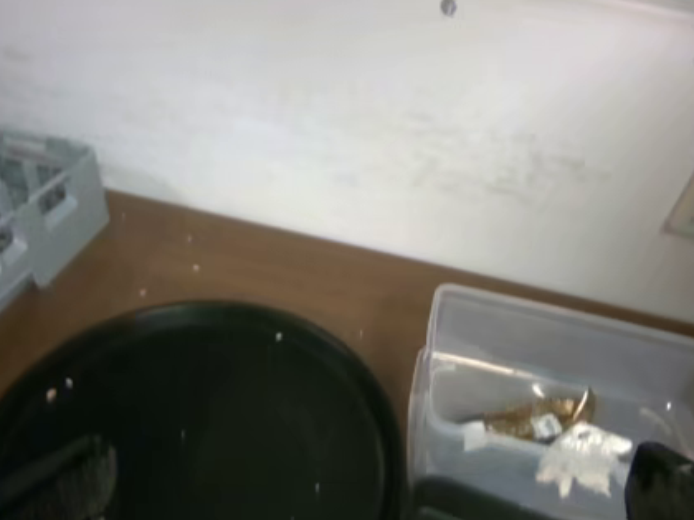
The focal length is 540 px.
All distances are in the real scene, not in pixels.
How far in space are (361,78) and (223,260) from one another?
0.29m

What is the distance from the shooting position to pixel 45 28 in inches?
27.11

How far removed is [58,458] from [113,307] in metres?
0.58

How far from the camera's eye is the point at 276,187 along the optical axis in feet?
2.48

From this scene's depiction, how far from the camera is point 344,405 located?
1.780ft

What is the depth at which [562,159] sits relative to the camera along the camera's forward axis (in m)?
0.66

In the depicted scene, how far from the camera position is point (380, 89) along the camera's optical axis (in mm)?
652

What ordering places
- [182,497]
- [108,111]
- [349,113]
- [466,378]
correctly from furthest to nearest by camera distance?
[108,111], [349,113], [466,378], [182,497]

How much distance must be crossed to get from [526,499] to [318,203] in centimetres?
46.0

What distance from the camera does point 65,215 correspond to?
25.26 inches

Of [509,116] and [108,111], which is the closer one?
[509,116]

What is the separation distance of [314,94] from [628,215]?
0.43 m

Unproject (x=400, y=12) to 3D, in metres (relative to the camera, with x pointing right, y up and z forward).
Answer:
(0.060, 0.276, 0.599)

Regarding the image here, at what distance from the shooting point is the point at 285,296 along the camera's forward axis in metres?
0.67

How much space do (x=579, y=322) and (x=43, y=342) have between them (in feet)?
1.82

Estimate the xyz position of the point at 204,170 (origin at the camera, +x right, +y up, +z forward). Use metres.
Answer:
(-0.199, 0.125, 0.761)

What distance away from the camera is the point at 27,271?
58.9cm

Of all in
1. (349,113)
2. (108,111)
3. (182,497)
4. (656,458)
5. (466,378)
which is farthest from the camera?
(108,111)

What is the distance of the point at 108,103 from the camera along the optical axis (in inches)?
28.78

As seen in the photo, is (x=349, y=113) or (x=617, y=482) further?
(x=349, y=113)

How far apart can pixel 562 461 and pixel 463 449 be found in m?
0.10

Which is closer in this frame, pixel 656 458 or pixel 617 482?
pixel 656 458

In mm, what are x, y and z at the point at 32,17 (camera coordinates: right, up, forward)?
(-391, 302, 684)
